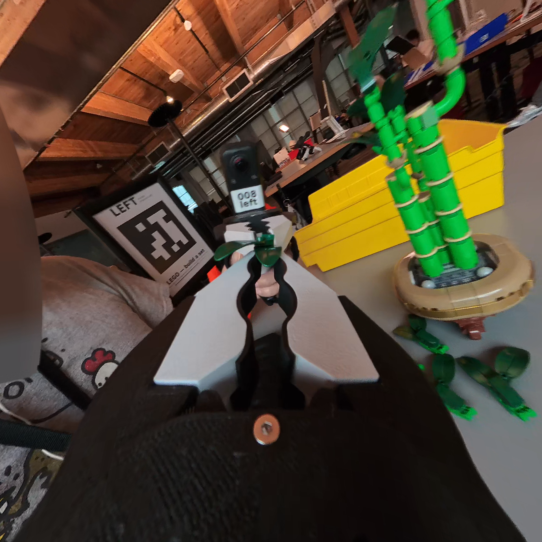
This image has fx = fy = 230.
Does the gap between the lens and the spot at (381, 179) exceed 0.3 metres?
yes
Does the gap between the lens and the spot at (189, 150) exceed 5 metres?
no
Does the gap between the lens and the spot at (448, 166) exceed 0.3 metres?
no
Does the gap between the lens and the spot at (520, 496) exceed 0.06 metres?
yes
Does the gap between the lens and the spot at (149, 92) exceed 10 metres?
no
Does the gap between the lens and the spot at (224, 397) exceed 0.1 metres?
no
